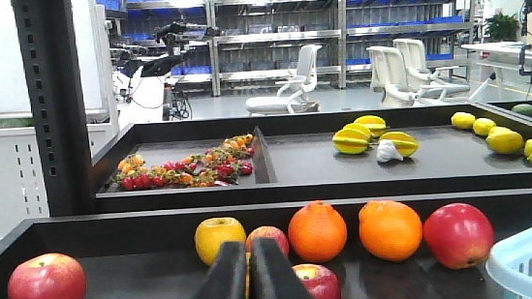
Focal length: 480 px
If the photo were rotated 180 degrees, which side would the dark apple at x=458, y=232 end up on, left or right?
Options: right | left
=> left
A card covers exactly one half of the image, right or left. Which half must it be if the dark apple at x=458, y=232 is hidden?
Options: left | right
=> right
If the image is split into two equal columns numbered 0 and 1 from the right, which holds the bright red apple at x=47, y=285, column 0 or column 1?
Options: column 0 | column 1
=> column 1
